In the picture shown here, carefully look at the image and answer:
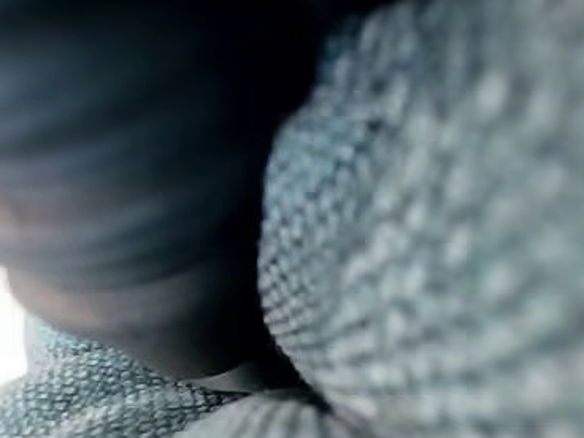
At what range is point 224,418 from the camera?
0.056 metres

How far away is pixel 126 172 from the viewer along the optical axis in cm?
4.9

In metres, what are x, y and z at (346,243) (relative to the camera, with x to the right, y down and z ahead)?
(0.005, 0.002, 0.042)

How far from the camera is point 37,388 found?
0.083m

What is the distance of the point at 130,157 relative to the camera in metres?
0.047

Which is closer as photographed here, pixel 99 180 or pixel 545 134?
pixel 545 134

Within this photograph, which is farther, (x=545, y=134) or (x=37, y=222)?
(x=37, y=222)

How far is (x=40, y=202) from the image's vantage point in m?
0.052

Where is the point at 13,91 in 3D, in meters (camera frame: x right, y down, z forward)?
(-0.021, -0.010, 0.042)

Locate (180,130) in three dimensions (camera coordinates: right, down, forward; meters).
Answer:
(-0.010, -0.008, 0.046)

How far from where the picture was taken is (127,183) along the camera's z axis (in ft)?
0.162

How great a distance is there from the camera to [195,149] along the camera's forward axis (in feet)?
0.157

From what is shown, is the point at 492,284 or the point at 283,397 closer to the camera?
the point at 492,284

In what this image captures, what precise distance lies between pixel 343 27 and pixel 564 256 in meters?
0.032

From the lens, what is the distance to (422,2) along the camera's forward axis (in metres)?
0.034

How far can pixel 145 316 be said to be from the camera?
6.3 centimetres

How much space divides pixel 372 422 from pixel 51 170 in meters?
0.037
